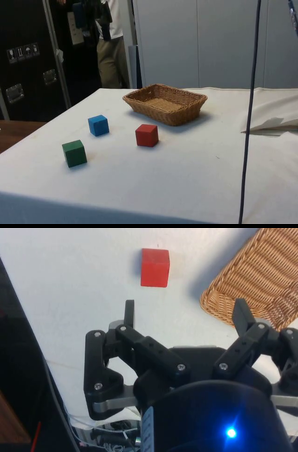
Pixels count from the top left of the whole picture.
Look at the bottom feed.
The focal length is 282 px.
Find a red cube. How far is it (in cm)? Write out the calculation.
Pixel: (154, 267)
Edge pixels: (154, 287), (156, 249)
Size in pixels = sqrt((156 - 154)**2 + (287 - 249)**2) = 38 px
Physical size ~ 6.6 cm
Distance = focal length * physical size / size in pixels = 282 * 6.6 / 38 = 49.0 cm
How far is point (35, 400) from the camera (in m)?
1.233
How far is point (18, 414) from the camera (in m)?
1.205
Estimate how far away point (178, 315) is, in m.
0.634
